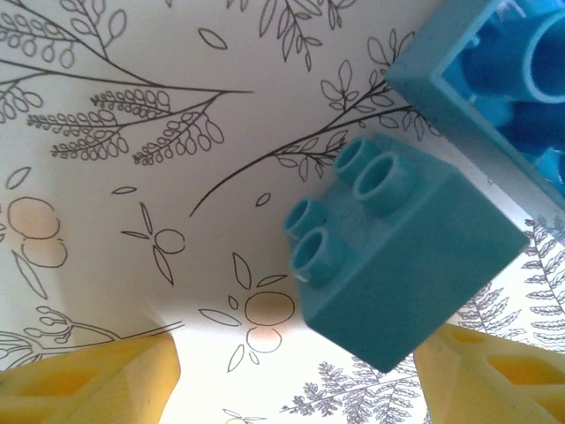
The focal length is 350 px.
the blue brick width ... 3.1cm.
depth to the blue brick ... 5.0cm.
